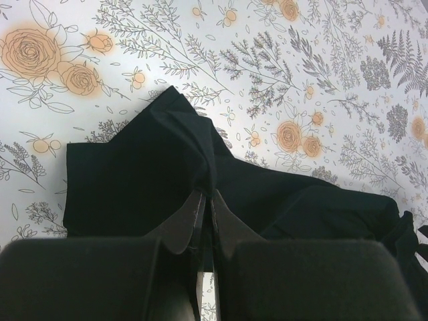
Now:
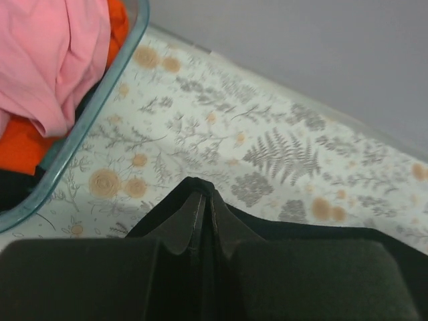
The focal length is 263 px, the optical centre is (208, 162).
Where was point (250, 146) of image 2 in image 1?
[386, 34]
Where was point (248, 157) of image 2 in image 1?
[381, 43]
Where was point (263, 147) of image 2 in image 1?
[395, 42]
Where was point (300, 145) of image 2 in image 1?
[421, 60]
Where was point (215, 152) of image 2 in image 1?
[359, 20]
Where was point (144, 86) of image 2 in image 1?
out of view
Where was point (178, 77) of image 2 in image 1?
out of view
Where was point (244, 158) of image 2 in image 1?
[378, 42]
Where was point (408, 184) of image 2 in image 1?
out of view
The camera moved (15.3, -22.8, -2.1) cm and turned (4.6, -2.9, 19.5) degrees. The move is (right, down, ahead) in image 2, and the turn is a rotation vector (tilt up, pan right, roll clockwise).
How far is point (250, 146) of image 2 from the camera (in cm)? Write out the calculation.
Match in image 1: (386, 34)
Lens distortion: small
Without the rotation = (386, 34) rotated by (-4.6, 2.9, -19.5) degrees = (348, 3)
Disparity in y = 3 - 146 = -143 px
Pixels from centre = 3 - 162 = -159 px
Depth = (focal length × move down - pixels from centre × move ahead) / disparity = (263 × (-22.8) - (-159) × (-2.1)) / (-143) = (-5996.4 - 333.9) / (-143) = -6330.3 / (-143) = 44.3 cm
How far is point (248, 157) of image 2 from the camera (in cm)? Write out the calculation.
Match in image 1: (381, 43)
Lens distortion: small
Without the rotation = (381, 43) rotated by (-4.6, 2.9, -19.5) degrees = (346, 12)
Disparity in y = 12 - 157 = -145 px
Pixels from centre = 12 - 162 = -150 px
Depth = (focal length × move down - pixels from centre × move ahead) / disparity = (263 × (-22.8) - (-150) × (-2.1)) / (-145) = (-5996.4 - 315) / (-145) = -6311.4 / (-145) = 43.5 cm
